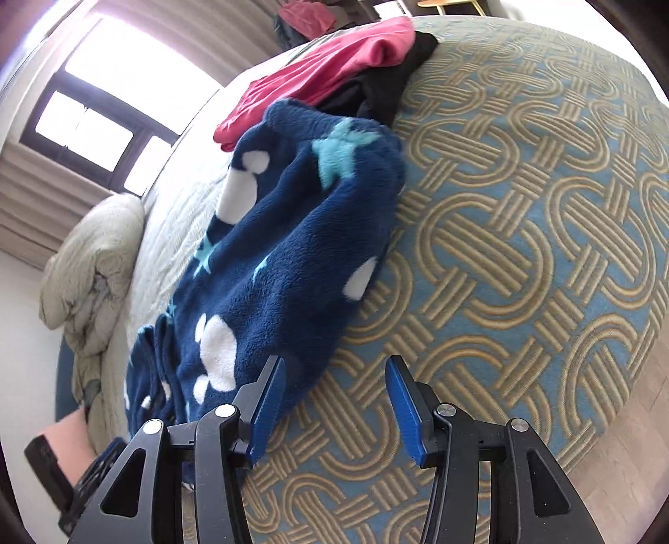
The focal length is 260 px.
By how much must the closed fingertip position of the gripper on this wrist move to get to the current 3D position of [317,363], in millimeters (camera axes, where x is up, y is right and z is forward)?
(-8, -14, 34)

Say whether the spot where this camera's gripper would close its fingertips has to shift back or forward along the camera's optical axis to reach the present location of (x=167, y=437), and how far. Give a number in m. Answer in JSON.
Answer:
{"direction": "back", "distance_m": 0.070}

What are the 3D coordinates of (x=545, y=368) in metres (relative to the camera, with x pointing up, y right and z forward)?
(-0.042, 0.119, 0.108)

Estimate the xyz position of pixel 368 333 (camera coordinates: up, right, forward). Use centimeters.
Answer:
(-2.7, 2.1, 17.3)

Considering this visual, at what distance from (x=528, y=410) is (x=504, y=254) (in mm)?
96

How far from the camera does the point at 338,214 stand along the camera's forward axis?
0.453 feet

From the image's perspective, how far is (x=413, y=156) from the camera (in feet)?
0.644

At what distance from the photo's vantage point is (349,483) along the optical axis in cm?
14.5

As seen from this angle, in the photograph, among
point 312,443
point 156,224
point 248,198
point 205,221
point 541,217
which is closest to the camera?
point 541,217

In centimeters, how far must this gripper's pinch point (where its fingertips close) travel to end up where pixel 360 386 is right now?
4.5

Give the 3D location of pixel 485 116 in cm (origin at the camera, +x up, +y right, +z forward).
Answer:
(16.0, 13.4, 16.6)

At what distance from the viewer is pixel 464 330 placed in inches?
5.49

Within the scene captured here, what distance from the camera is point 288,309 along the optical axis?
0.147 m

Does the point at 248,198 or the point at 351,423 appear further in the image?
the point at 248,198

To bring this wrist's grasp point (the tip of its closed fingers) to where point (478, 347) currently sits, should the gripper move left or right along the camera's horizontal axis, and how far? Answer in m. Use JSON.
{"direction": "right", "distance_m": 0.081}

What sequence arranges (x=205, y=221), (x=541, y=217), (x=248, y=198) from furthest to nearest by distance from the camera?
(x=205, y=221) → (x=248, y=198) → (x=541, y=217)

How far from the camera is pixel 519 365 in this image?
11.7 cm

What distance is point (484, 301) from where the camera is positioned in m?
0.138

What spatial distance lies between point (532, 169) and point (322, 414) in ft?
0.785

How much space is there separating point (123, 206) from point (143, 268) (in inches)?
21.24

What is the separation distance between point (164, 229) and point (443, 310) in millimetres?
767

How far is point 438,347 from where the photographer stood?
14.6 centimetres

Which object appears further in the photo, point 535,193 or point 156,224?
point 156,224

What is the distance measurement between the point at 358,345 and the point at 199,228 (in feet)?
1.326

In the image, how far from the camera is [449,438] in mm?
61

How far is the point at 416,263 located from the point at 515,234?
0.072 meters

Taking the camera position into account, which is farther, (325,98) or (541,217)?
(325,98)
